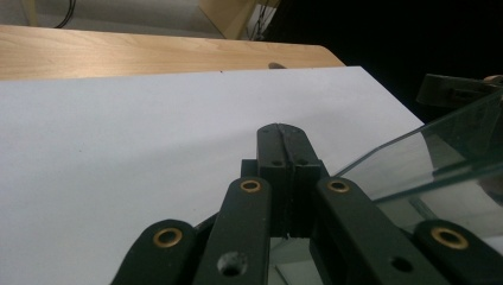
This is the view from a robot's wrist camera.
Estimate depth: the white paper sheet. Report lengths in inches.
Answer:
6.5 inches.
